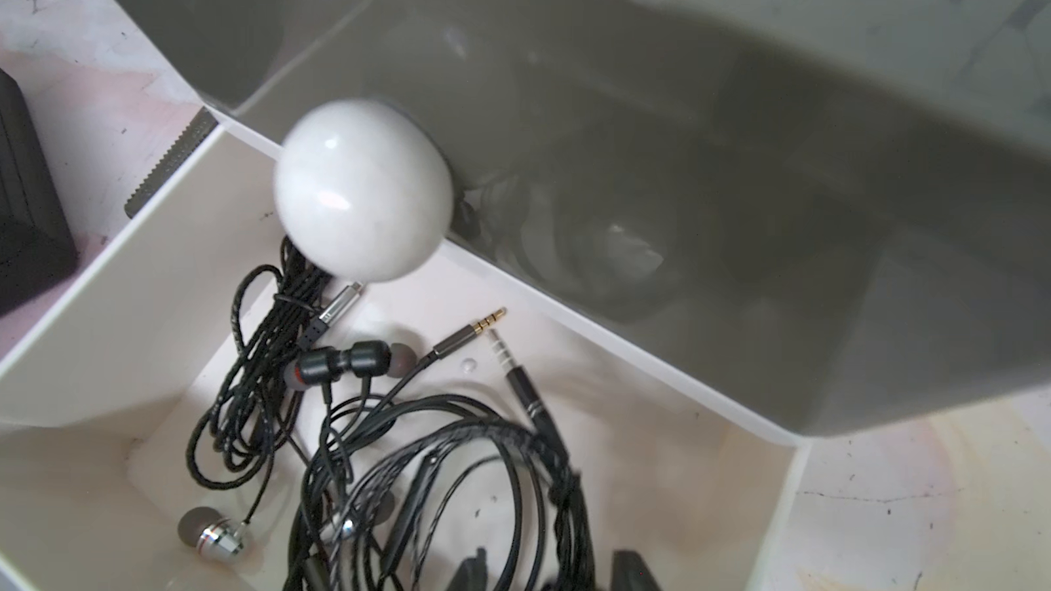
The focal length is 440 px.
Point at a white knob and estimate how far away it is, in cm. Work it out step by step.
Position in the image: (361, 170)
Opposite edges: (301, 252), (421, 131)
Apparent size = √((421 − 301)² + (252 − 131)²) = 170 px
Actual size ≈ 2.8 cm
Depth = focal length × actual size ÷ apparent size = 440 × 2.8 ÷ 170 = 7.2 cm
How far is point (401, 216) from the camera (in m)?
0.071
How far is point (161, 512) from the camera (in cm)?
15.5
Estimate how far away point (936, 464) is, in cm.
22.9
